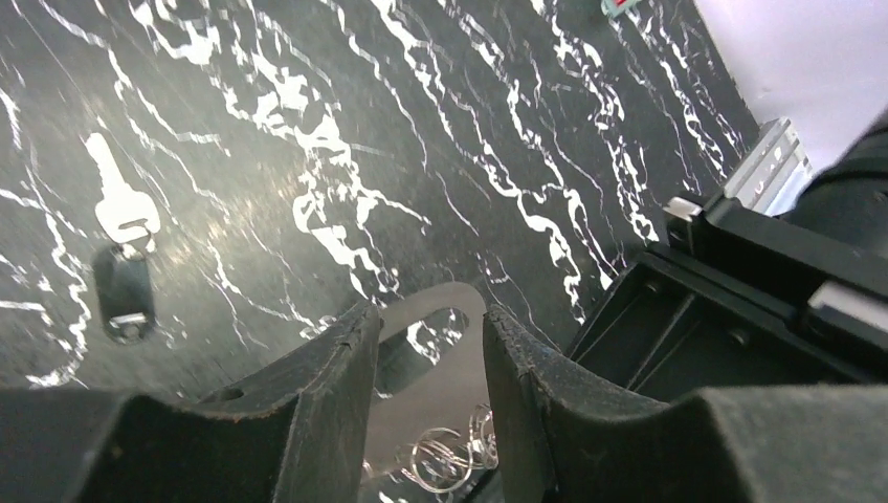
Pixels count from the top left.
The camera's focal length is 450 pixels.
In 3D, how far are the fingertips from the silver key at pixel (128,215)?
17.4 centimeters
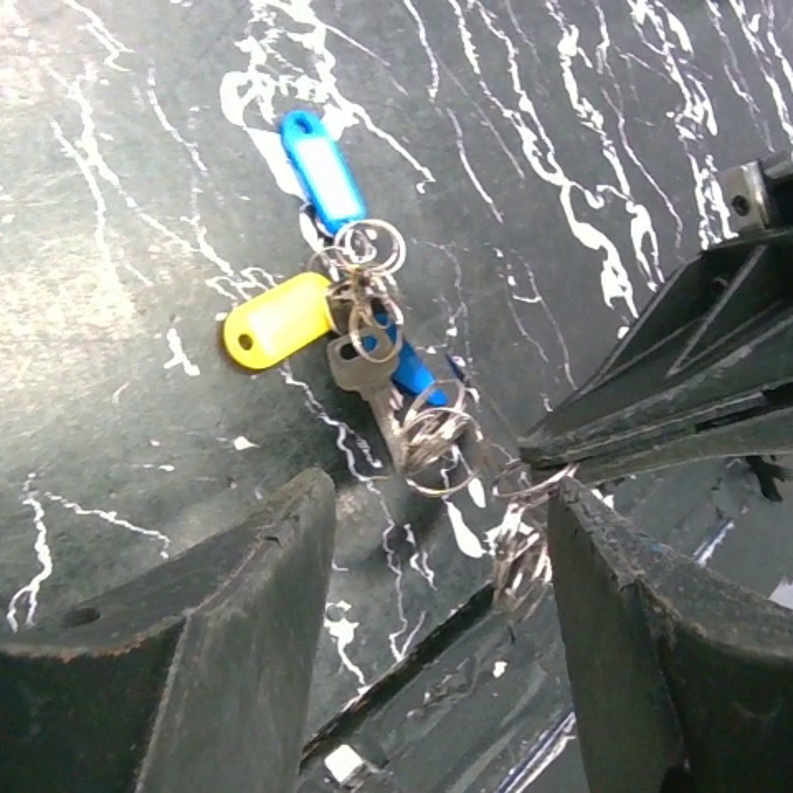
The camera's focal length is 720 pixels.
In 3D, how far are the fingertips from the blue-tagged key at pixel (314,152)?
17.0 centimeters
